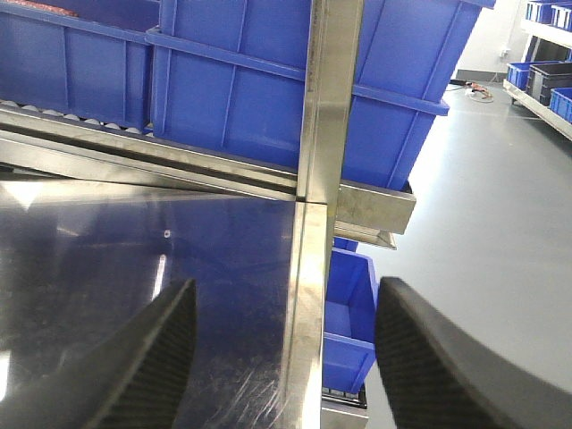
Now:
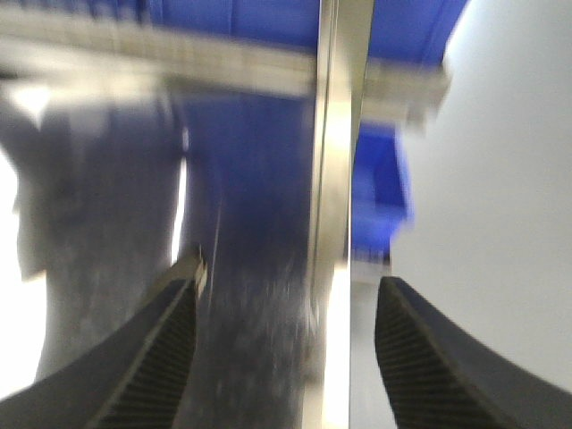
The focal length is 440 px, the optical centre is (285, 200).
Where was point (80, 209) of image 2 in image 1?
[60, 291]
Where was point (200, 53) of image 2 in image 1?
[193, 164]
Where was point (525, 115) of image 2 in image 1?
[487, 253]
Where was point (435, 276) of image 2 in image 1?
hidden
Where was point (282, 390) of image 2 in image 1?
out of view
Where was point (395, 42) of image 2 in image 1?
[366, 169]
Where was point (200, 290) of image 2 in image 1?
hidden
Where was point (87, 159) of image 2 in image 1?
[73, 246]
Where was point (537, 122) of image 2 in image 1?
[498, 261]
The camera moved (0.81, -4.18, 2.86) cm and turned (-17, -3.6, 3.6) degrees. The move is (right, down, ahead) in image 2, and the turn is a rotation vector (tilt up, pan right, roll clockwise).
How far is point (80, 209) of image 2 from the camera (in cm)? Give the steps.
Match in image 1: (60, 291)
Lens distortion: small
Corrected for the turn = (60, 291) rotated by (17, 3.6, -3.6) degrees = (100, 171)
Parallax in y = 171 - 209 = -38 px
Pixels from centre = 171 - 200 = -29 px
Depth = (focal length * move down - pixels from centre * move ahead) / parallax = (440 * (-4.18) - (-29) * 2.86) / (-38) = (-1839.2 - (-82.94)) / (-38) = -1756.26 / (-38) = 46.2 cm
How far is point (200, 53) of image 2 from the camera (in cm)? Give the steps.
Match in image 1: (193, 164)
Lens distortion: small
Corrected for the turn = (193, 164) rotated by (17, 3.6, -3.6) degrees = (210, 32)
Parallax in y = 32 - 53 = -21 px
Pixels from centre = 32 - 200 = -168 px
Depth = (focal length * move down - pixels from centre * move ahead) / parallax = (440 * (-4.18) - (-168) * 2.86) / (-21) = (-1839.2 - (-480.48)) / (-21) = -1358.72 / (-21) = 64.7 cm
